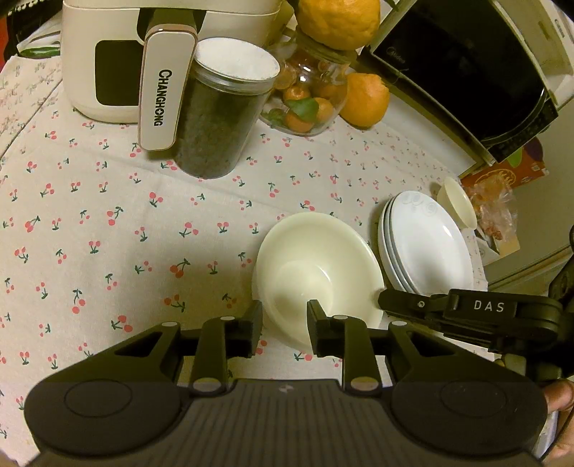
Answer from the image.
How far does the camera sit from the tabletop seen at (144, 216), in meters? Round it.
0.21 meters
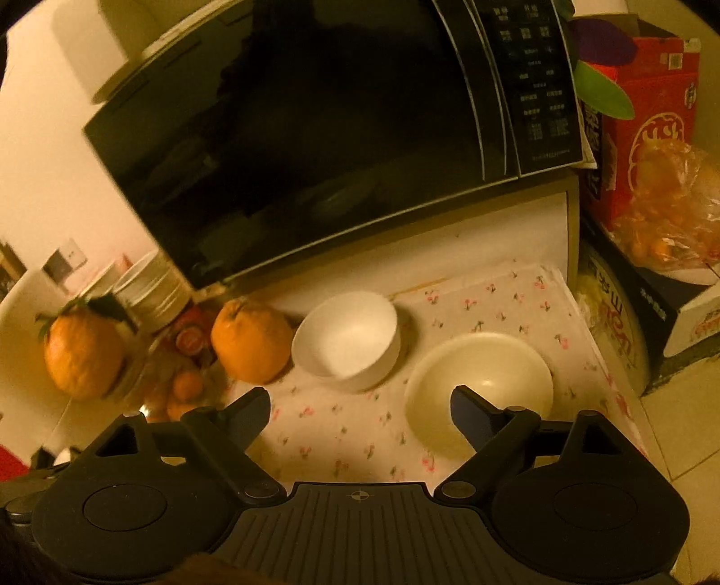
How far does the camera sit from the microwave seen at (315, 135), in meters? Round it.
0.24 meters
